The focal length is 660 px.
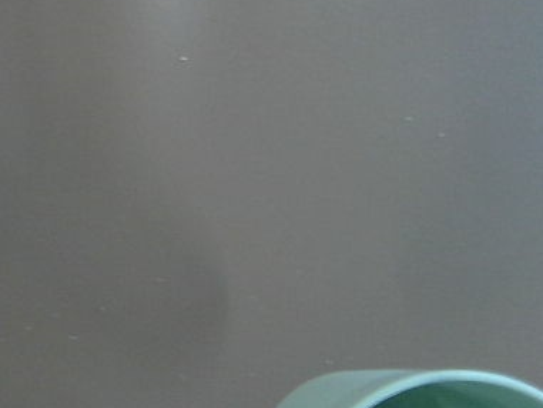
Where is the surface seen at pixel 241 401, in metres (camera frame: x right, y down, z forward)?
(-0.013, 0.083, 0.284)

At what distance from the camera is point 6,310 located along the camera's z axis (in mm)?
272

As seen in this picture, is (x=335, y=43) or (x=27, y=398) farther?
(x=335, y=43)

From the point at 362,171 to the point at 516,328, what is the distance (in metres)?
0.097

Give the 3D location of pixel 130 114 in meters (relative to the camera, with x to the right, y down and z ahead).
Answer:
(-0.063, -0.040, 0.293)

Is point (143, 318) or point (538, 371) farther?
point (538, 371)

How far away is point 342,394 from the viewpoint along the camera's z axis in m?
0.226

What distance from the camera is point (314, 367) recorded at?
291 millimetres

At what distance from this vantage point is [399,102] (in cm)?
31.6

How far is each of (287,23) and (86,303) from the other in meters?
0.158

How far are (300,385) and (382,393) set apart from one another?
3.39 inches

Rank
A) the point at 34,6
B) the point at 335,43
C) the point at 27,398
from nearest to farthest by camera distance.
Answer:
the point at 27,398
the point at 34,6
the point at 335,43

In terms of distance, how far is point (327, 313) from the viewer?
29.6 cm

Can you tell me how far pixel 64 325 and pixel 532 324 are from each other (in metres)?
0.206

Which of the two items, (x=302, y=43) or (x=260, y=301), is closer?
(x=260, y=301)

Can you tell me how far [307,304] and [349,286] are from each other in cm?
2.1

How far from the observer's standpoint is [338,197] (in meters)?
0.304

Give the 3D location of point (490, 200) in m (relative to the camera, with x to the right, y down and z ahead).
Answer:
(0.101, -0.002, 0.317)

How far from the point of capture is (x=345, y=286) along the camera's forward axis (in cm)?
29.9

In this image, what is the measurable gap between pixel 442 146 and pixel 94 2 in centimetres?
17.5

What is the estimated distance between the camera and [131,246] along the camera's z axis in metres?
0.285

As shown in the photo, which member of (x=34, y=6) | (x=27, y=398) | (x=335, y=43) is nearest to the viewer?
(x=27, y=398)

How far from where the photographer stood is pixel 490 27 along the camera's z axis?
1.084ft
